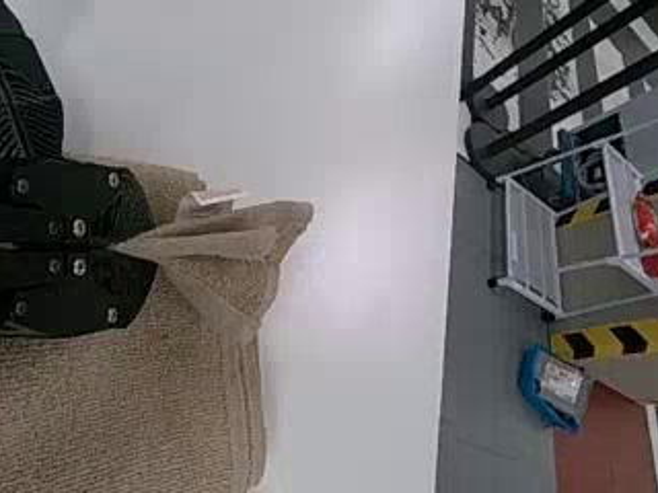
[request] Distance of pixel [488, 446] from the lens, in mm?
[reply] 1618
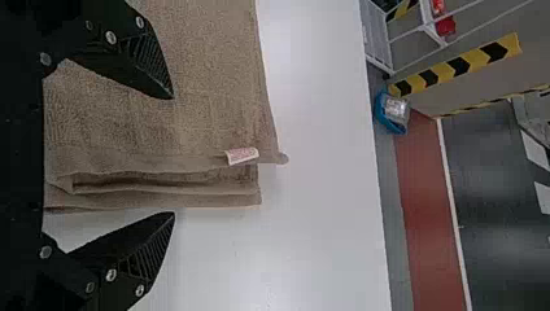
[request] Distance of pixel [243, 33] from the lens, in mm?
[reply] 280
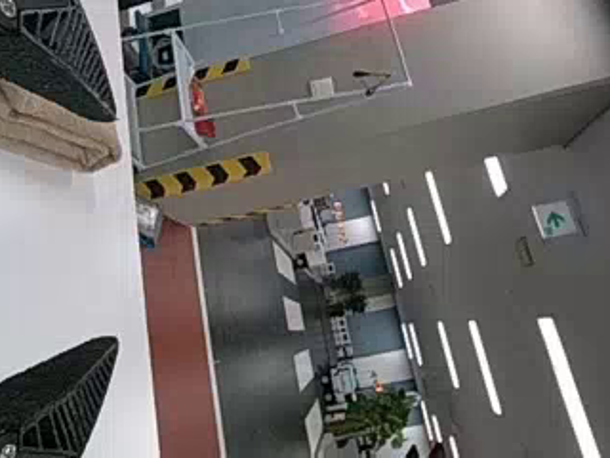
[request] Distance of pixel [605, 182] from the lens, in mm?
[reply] 2590
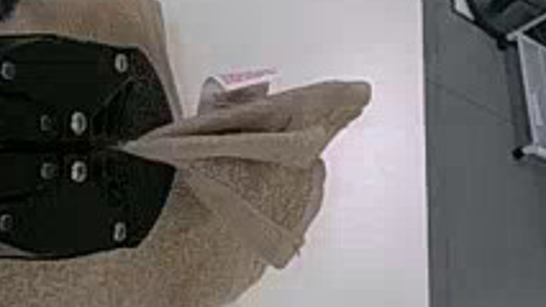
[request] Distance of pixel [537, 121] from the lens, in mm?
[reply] 1922
